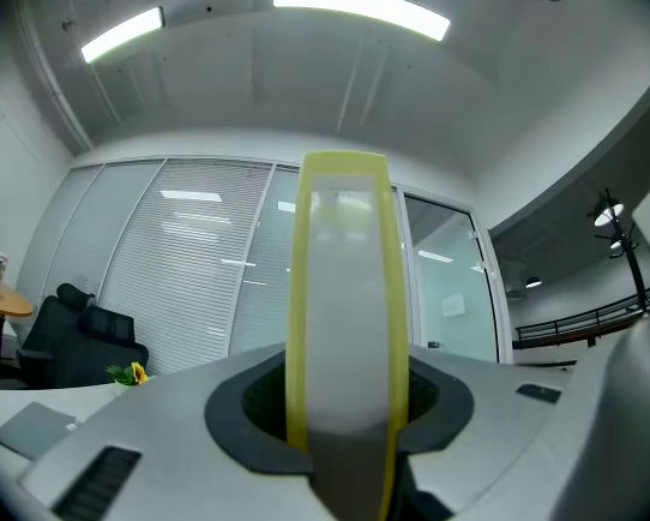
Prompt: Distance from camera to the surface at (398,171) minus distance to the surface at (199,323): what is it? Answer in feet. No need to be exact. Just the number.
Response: 2

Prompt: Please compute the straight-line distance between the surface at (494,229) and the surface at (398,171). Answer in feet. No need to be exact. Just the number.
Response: 4

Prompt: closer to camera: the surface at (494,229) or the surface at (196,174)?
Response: surface at (196,174)

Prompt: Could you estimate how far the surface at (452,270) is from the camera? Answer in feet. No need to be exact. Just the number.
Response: 6

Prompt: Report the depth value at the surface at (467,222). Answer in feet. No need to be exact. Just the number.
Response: 5

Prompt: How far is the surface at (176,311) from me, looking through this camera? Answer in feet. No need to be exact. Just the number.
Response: 3

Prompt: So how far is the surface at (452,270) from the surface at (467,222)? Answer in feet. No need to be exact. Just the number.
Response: 2

